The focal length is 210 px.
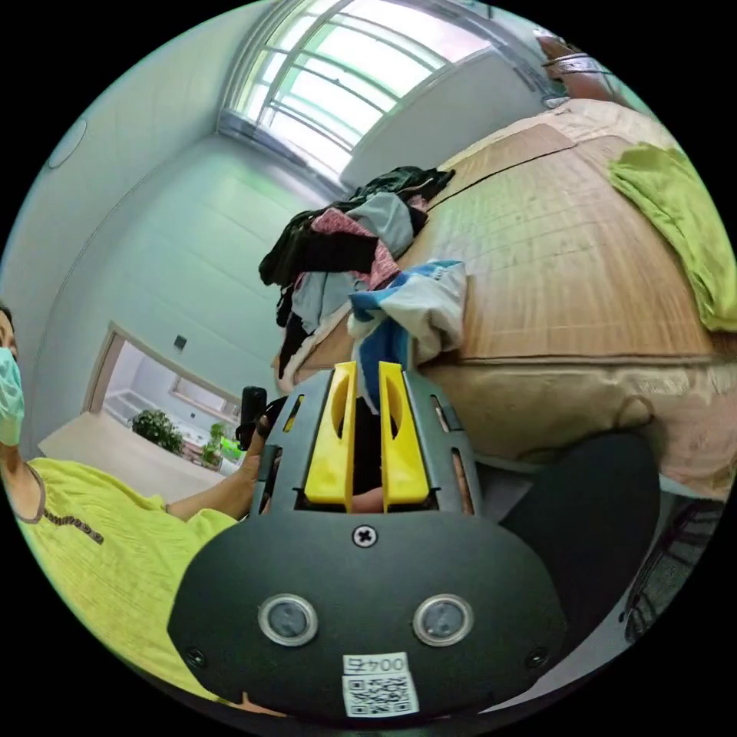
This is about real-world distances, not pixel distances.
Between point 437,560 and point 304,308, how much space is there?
1100 millimetres

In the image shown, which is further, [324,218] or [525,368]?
[324,218]

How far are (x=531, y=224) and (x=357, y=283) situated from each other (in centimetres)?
65.2

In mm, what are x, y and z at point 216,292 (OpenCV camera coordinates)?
(-1607, -861, 1821)

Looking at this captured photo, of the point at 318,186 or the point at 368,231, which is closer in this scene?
the point at 368,231

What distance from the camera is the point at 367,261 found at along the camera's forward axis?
76.4 centimetres

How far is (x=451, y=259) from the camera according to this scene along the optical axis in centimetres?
45.4

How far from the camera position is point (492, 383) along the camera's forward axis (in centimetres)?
24.7

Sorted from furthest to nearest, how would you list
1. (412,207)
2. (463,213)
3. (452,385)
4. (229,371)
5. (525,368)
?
(229,371)
(412,207)
(463,213)
(452,385)
(525,368)

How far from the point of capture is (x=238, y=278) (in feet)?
6.368

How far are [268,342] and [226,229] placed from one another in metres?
1.458

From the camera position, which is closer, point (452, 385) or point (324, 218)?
point (452, 385)

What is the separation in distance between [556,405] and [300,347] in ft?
3.499

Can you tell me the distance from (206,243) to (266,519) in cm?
281.6

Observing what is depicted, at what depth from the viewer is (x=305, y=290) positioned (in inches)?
39.55

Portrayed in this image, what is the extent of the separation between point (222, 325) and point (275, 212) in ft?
5.096

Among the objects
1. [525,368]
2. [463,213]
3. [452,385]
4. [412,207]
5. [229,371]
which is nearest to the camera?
[525,368]

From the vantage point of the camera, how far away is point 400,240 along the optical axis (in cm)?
72.1

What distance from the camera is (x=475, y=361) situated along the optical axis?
276 mm

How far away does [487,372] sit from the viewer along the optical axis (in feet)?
0.839

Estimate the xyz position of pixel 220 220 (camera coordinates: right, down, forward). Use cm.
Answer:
(-170.5, -175.8, 172.8)

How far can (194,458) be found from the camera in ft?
9.002

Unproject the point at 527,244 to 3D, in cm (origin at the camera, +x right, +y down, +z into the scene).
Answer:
(28.7, -23.4, 28.3)
